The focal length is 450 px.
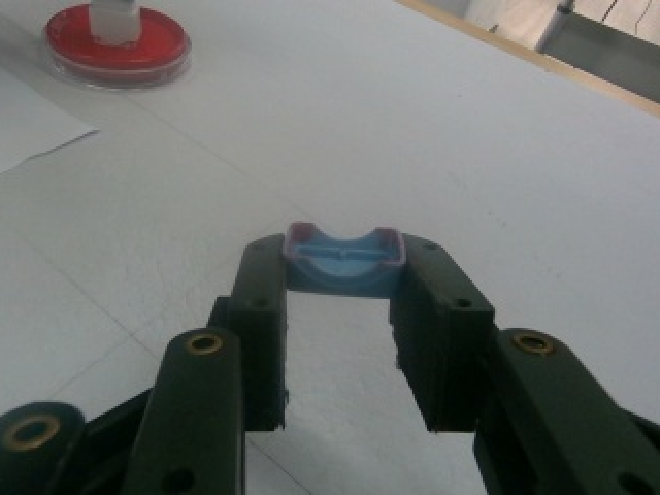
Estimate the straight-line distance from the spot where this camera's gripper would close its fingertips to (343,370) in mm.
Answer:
53

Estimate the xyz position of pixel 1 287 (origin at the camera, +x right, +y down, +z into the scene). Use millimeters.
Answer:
(-111, 14, 143)

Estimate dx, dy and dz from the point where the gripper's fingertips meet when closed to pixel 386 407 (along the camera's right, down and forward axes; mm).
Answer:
(17, 44, 36)

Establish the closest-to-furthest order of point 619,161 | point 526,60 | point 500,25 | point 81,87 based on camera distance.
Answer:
1. point 81,87
2. point 619,161
3. point 526,60
4. point 500,25

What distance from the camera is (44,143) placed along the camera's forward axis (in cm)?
19.4

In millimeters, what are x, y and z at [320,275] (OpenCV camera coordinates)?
(-2, 5, 83)

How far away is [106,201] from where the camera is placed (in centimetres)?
18.0

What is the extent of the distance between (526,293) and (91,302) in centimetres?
17.5

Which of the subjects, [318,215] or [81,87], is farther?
[81,87]

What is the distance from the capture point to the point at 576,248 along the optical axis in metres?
0.230

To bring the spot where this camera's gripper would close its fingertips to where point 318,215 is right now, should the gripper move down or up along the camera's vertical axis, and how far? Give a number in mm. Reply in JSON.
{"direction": "up", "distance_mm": 23}

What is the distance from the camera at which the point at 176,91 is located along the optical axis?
244 mm

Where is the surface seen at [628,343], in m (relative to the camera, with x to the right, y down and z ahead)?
(0.123, 0.040, 0.194)

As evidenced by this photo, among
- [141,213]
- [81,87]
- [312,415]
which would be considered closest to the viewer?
[312,415]

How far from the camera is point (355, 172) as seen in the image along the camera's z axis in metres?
0.232

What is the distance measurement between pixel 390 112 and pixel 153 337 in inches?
7.95

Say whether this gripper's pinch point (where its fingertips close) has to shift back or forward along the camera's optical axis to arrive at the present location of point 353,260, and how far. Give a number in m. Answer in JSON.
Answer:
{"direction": "back", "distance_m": 0.028}

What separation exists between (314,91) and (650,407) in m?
0.227

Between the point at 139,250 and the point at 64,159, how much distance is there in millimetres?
64

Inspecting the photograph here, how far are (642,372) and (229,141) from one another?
0.679 feet

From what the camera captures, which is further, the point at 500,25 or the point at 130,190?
the point at 500,25

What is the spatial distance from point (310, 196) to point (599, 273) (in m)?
0.142

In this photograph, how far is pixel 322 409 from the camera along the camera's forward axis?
0.468ft

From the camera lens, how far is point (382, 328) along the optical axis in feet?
0.556

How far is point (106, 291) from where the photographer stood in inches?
5.98

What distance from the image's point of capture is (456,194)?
0.239m

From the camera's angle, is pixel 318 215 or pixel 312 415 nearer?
pixel 312 415
